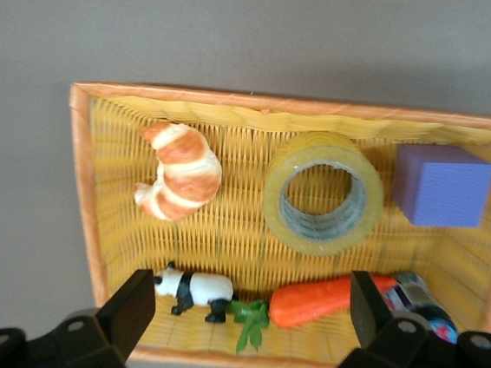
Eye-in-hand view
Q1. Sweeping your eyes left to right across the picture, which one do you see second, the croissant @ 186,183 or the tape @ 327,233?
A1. The tape.

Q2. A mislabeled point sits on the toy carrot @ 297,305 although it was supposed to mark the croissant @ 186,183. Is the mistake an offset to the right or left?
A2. Right.

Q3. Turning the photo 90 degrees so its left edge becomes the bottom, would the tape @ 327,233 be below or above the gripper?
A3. Above.

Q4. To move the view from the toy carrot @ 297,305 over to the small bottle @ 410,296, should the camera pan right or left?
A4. Right.

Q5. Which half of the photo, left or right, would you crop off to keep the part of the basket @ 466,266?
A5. Left.

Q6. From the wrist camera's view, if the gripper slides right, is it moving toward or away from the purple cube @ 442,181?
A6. Toward.

